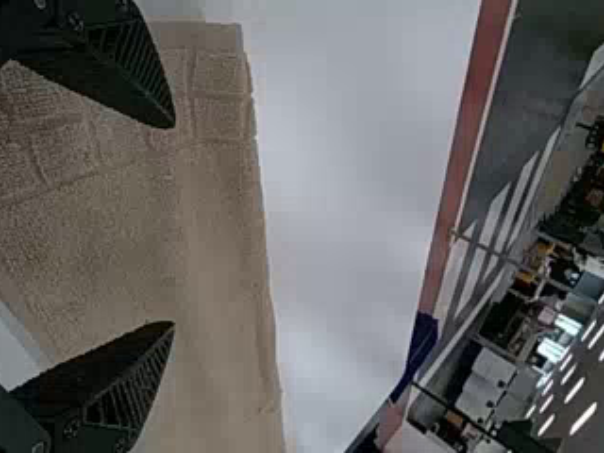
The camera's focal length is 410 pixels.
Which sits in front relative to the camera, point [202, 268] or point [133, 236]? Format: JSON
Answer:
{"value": "point [133, 236]"}
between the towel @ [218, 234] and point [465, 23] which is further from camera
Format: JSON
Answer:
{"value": "point [465, 23]"}
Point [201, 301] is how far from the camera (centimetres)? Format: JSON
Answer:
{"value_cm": 32.7}
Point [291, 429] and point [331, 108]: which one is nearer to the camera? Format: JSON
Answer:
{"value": "point [331, 108]"}
